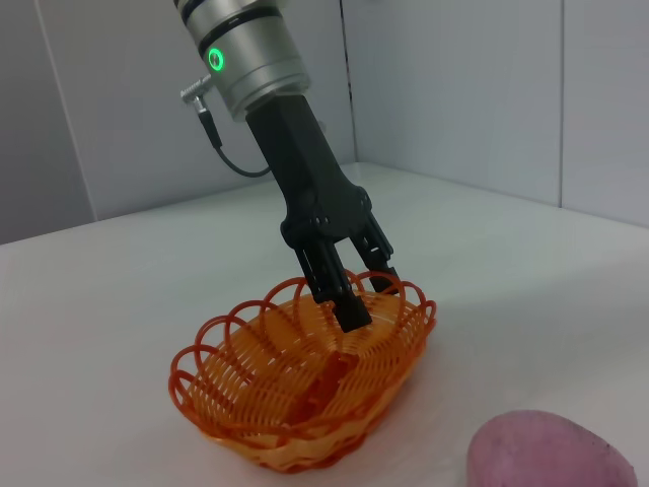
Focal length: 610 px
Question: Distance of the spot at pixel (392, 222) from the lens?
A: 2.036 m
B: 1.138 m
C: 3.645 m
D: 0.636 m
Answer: D

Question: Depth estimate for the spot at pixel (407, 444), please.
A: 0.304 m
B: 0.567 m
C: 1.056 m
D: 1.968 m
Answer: A

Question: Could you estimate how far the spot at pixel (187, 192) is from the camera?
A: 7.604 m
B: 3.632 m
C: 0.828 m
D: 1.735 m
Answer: C

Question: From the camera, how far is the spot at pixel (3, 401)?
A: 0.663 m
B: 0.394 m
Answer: B

